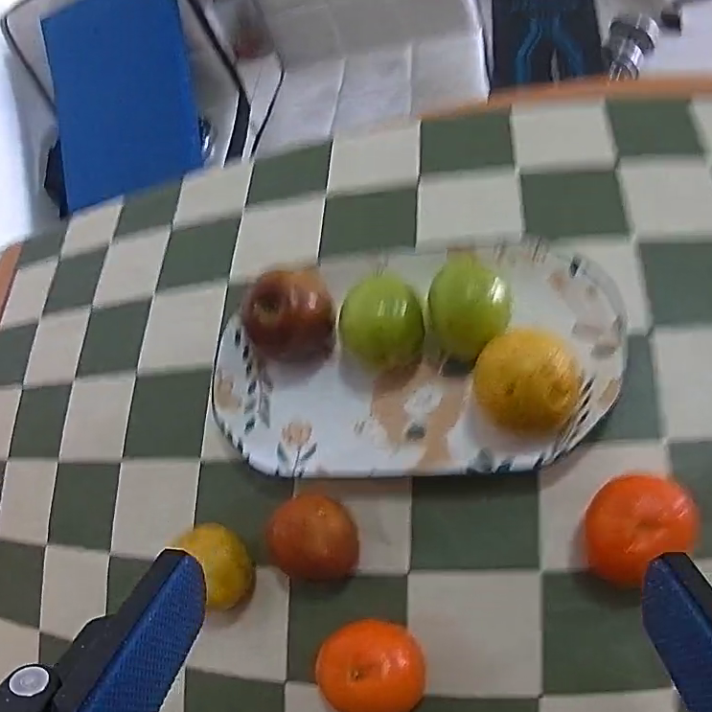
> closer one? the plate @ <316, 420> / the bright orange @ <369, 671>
The bright orange
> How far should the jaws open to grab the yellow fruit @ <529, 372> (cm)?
6 cm
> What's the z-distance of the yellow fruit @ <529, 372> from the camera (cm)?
31 cm
